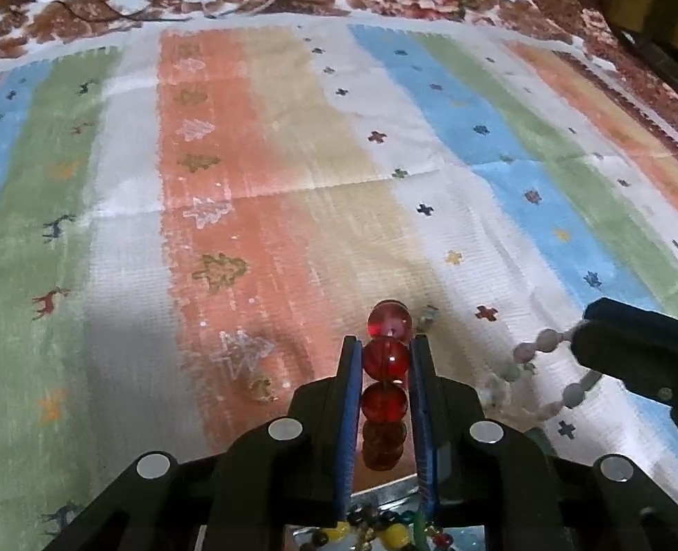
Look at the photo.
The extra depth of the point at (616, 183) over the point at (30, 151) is 110 mm.
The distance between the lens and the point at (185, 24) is 580 mm.
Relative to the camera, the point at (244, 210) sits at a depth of 359 mm.
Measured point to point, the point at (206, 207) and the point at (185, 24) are 436 mm apart.
